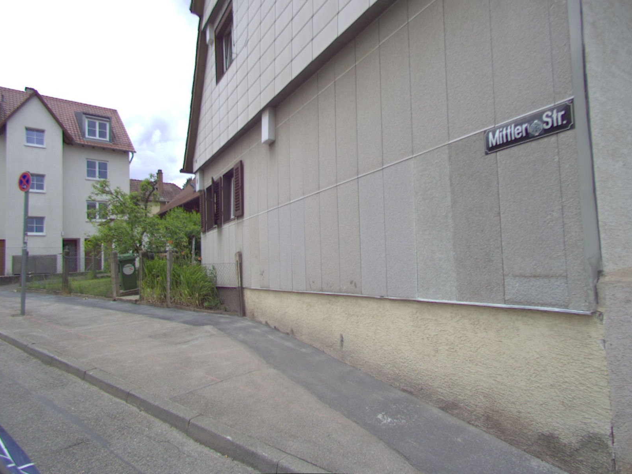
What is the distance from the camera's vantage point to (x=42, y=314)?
8780 mm

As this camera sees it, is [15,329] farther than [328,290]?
Yes

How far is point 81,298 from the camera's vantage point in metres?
10.6

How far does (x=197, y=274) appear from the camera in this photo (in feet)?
31.0

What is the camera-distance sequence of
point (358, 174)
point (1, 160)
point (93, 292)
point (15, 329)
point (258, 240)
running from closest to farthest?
1. point (358, 174)
2. point (258, 240)
3. point (15, 329)
4. point (93, 292)
5. point (1, 160)

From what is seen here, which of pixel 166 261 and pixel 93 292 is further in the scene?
pixel 93 292

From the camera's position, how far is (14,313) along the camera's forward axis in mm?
8986

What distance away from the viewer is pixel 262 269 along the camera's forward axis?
6.54m

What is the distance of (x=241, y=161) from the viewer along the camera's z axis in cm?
760

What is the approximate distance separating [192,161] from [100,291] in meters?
4.77

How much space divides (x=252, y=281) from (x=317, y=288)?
2358 mm

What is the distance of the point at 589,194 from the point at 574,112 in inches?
18.6

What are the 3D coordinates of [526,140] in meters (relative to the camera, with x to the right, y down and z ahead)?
(1.38, -0.62, 2.63)

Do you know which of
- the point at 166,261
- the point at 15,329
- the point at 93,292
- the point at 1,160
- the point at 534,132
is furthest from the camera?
the point at 1,160

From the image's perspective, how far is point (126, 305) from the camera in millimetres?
9444

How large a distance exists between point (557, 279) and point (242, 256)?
5720mm

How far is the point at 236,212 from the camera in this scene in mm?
8623

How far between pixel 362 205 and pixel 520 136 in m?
1.81

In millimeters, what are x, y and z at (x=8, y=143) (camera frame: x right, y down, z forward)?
(-18195, -5390, 22818)

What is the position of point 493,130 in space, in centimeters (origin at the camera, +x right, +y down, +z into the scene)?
(125, -73, 280)

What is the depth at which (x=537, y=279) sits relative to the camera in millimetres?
2580

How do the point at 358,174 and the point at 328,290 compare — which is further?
the point at 328,290

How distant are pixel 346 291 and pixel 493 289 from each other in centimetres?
185
